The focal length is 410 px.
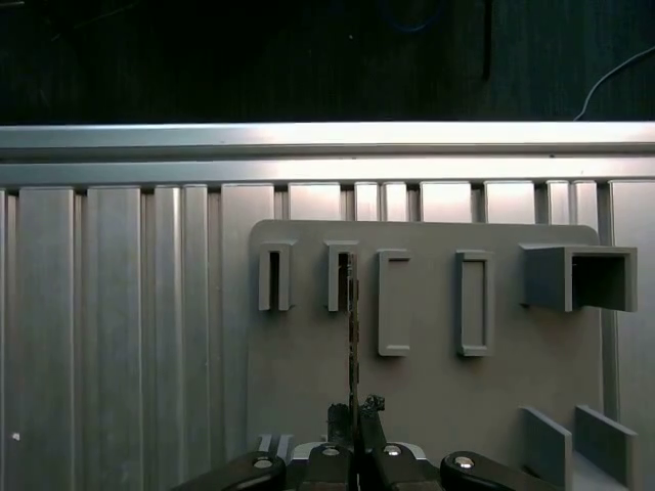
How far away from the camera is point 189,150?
0.790 feet

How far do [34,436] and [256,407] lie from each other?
0.430ft

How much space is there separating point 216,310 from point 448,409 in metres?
0.148

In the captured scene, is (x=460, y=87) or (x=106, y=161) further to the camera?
(x=460, y=87)

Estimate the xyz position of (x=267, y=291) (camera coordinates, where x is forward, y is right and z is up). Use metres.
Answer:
(0.211, -0.030, -0.021)

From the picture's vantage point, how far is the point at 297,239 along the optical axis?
235 mm

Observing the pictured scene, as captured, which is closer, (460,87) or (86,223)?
(86,223)

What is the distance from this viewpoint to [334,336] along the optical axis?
234mm

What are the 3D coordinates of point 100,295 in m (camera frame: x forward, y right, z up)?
(0.236, -0.132, -0.026)

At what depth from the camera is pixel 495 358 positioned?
23.7cm

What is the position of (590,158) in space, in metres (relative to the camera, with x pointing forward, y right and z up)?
(0.249, 0.164, 0.058)

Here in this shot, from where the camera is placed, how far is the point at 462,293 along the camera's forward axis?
228 millimetres

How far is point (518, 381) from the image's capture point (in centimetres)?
23.7

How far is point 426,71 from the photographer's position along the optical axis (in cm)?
108.9

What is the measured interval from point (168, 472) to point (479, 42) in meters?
1.229

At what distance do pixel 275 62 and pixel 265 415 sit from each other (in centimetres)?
102.7

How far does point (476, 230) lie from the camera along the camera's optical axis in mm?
238

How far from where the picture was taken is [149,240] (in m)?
0.239

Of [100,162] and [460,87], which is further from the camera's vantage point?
[460,87]

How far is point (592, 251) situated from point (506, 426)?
11.2cm

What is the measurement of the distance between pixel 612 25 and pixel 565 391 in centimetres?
133.6
